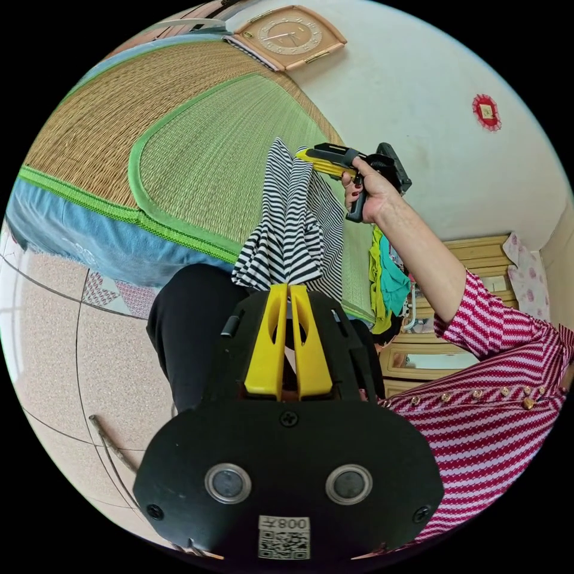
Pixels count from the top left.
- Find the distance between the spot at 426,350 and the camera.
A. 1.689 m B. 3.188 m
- A. 1.689 m
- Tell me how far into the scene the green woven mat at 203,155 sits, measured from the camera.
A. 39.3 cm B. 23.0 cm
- B. 23.0 cm
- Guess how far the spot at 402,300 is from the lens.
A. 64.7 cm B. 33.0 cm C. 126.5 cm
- C. 126.5 cm
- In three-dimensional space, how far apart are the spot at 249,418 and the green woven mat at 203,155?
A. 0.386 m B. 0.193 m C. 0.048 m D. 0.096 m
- A. 0.386 m
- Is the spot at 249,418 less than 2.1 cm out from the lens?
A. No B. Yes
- A. No
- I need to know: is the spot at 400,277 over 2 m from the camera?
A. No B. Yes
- A. No
